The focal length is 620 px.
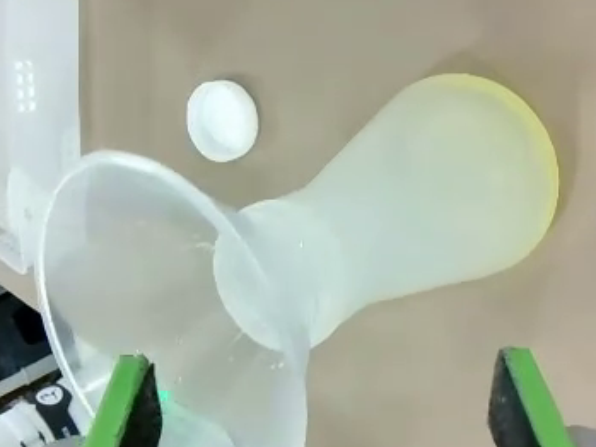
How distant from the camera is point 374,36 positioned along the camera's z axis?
0.325m

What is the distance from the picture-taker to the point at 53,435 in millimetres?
716

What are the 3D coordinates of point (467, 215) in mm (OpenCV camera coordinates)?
(66, -3, 235)

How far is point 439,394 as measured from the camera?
36.5 cm

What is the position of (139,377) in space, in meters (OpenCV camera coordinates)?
(-0.035, 0.034, 0.130)

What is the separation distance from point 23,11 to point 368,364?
361 millimetres

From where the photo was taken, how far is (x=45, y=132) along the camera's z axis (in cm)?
48.0

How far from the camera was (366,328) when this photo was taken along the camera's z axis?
38.5cm

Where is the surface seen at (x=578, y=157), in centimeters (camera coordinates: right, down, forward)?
(13.6, -3.1, 27.8)

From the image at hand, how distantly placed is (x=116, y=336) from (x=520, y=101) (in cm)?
21.3

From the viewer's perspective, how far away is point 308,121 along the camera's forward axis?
0.368m

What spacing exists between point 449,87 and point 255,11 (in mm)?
143

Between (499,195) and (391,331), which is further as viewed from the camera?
(391,331)

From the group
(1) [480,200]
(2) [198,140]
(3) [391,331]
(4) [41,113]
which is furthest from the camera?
(4) [41,113]

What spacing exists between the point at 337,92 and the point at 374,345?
0.159 m

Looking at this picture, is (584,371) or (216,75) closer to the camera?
(584,371)

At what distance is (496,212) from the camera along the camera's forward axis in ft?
0.825

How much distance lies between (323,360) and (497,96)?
8.66 inches

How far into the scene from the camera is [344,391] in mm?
413

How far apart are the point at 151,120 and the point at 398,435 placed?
0.289 metres

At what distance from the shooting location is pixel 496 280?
1.052 ft

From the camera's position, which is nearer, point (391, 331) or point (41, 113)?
point (391, 331)

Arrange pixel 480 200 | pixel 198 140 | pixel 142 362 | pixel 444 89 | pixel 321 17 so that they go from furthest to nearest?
1. pixel 198 140
2. pixel 321 17
3. pixel 444 89
4. pixel 480 200
5. pixel 142 362
